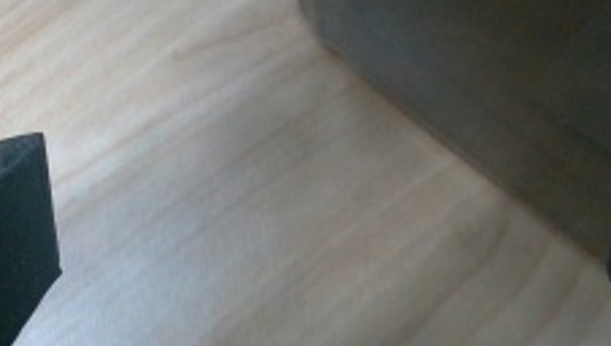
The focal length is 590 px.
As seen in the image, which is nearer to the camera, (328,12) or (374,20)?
(374,20)

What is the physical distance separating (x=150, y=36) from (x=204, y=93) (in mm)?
27

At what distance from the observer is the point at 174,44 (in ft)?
0.56

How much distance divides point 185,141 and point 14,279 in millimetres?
85

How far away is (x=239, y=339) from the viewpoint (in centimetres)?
13.9

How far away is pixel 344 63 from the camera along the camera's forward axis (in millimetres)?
166

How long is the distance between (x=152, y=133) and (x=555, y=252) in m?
0.11

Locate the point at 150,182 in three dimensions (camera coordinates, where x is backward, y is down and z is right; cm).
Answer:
(-15.5, 0.2, -4.1)

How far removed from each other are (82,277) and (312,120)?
7.2 cm

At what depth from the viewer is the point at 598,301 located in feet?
0.46

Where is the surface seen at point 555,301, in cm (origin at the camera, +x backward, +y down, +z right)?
(-14.0, 3.0, 5.8)

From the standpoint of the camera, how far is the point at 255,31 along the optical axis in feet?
0.56

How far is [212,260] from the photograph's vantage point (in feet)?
0.48

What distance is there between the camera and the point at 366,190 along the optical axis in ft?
0.50

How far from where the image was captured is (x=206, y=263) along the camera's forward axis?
146 millimetres

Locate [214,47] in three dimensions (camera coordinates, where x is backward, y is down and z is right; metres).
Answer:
(-0.170, -0.037, -0.027)

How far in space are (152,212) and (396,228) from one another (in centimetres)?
6.2

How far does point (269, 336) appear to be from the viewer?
139mm

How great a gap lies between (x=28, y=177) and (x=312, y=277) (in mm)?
80

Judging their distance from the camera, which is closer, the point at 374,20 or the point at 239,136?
the point at 374,20
